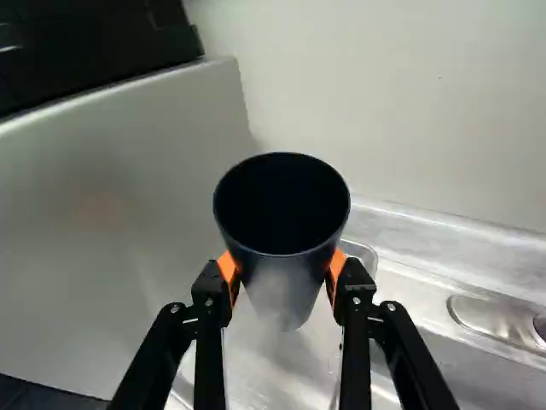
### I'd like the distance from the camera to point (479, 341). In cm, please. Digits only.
27.9

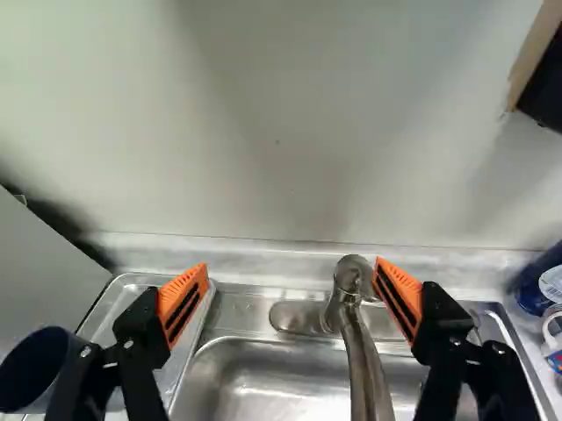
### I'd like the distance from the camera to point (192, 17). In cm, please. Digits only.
18.3

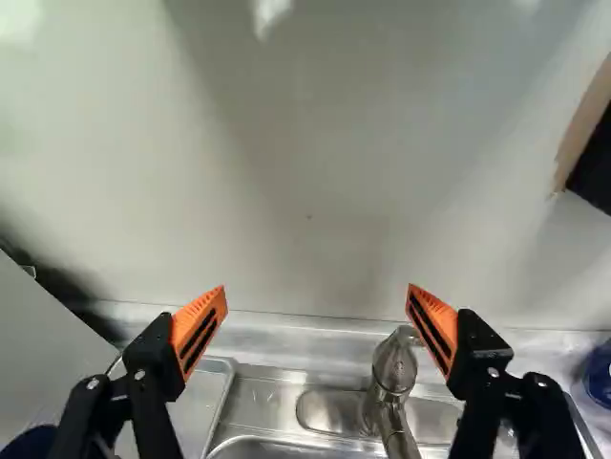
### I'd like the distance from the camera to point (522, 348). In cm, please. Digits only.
34.3

